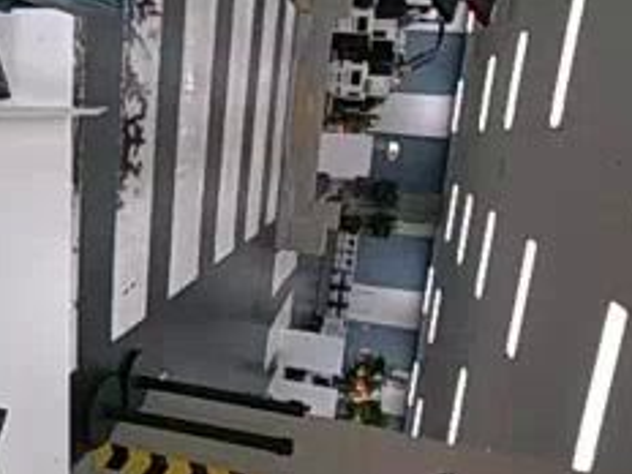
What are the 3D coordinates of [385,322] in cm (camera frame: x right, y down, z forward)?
(152.1, 197.9, 1393.2)

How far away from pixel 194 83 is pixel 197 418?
1.882 meters

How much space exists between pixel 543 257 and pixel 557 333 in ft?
3.278

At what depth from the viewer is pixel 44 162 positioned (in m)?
0.611

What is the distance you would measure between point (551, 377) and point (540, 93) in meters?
3.347

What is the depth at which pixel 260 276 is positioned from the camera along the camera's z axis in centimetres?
622.8

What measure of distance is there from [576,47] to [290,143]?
2.945 meters

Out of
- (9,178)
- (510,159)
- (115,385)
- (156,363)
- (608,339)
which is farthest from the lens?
(510,159)

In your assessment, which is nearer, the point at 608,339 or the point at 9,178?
the point at 9,178

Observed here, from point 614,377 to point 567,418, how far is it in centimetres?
83.8

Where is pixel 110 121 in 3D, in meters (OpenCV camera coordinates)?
(-0.850, -0.480, 2.352)

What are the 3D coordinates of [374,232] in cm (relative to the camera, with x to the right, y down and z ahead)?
(125.1, -8.2, 1376.9)

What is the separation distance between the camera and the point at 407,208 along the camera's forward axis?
1374.0 cm

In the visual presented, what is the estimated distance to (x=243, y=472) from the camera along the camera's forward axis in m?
2.522

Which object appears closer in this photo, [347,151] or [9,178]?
[9,178]

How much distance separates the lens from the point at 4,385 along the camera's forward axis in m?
0.578

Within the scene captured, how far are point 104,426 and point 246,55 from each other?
2.910 meters

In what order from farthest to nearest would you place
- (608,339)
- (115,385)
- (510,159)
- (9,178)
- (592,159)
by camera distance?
(510,159), (592,159), (608,339), (115,385), (9,178)

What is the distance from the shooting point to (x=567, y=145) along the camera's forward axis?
5.837m

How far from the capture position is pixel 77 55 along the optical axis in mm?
2024

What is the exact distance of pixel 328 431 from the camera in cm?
307.3

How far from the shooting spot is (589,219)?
4.959 meters

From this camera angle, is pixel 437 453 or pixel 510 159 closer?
pixel 437 453
